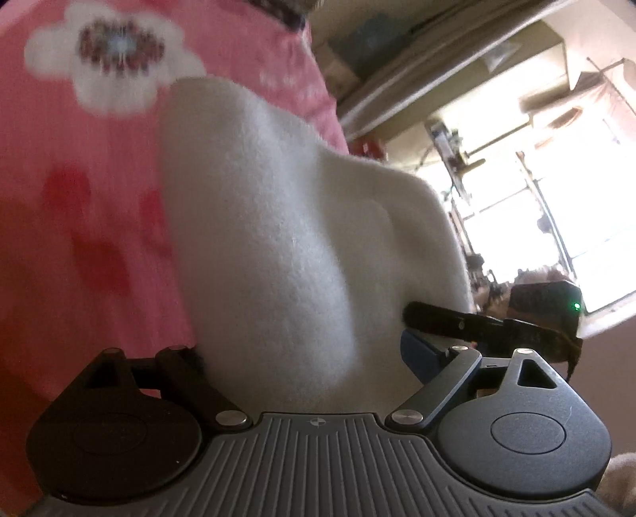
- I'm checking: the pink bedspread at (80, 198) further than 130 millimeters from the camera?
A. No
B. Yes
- B. Yes
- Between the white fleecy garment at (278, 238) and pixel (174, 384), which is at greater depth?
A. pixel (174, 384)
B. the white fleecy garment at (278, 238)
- B. the white fleecy garment at (278, 238)
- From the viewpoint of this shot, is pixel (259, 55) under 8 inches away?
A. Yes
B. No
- B. No
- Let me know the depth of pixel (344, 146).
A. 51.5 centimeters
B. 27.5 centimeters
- A. 51.5 centimeters
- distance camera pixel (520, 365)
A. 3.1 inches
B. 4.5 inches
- A. 3.1 inches
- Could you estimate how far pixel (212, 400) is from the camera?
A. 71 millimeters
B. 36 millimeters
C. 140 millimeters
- A. 71 millimeters
